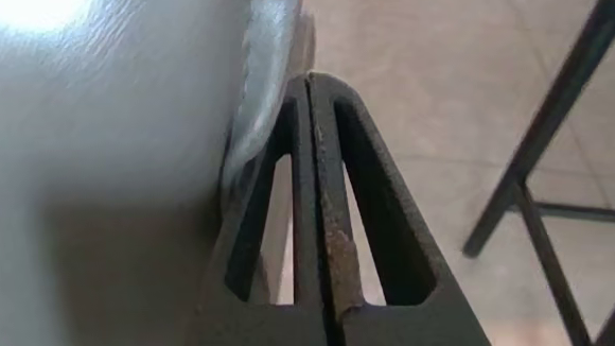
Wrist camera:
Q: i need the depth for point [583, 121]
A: Point [583, 121] appears at a camera distance of 1494mm.
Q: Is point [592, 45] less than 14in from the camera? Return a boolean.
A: False
